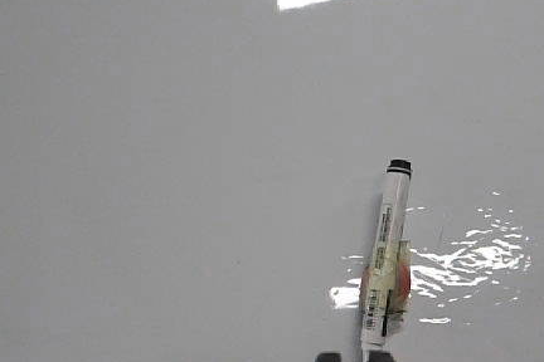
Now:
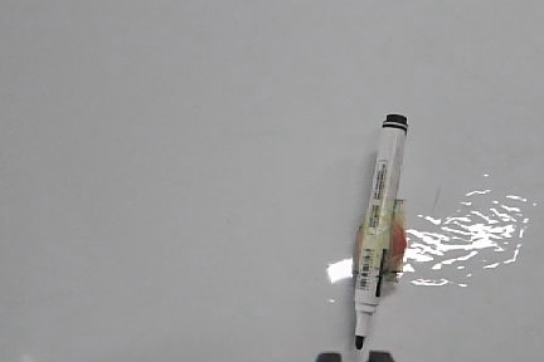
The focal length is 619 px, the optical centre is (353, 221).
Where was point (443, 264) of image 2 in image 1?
[448, 302]
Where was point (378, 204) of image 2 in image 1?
[383, 246]
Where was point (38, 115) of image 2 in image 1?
[56, 161]
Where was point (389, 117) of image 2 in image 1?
[393, 162]
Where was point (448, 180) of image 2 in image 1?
[452, 220]
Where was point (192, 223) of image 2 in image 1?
[203, 264]
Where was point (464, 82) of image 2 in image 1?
[465, 126]
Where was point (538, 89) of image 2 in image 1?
[537, 132]
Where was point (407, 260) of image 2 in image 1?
[412, 298]
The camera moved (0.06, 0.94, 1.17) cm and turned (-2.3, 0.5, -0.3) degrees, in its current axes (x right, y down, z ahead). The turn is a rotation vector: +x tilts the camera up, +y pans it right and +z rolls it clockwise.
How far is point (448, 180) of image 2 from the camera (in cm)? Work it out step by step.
Same point in image 1: (452, 220)
Lens distortion: small
With the camera's turn undone = (452, 220) rotated by (2.3, -0.5, 0.3) degrees = (447, 196)
Disparity in y = 196 − 180 = 16 px
Pixels from centre = 196 − 221 = -25 px
Depth = (focal length × move down − pixels from centre × move ahead) / disparity = (619 × 0.94 − (-25) × 1.17) / 16 = (581.86 − (-29.25)) / 16 = 611.11 / 16 = 38.2 cm
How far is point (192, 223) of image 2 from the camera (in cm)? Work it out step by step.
Same point in image 1: (203, 264)
Lens distortion: small
With the camera's turn undone = (203, 264) rotated by (2.3, -0.5, 0.3) degrees = (197, 238)
Disparity in y = 238 − 223 = 15 px
Pixels from centre = 238 − 221 = 17 px
Depth = (focal length × move down − pixels from centre × move ahead) / disparity = (619 × 0.94 − 17 × 1.17) / 15 = (581.86 − 19.89) / 15 = 561.97 / 15 = 37.5 cm
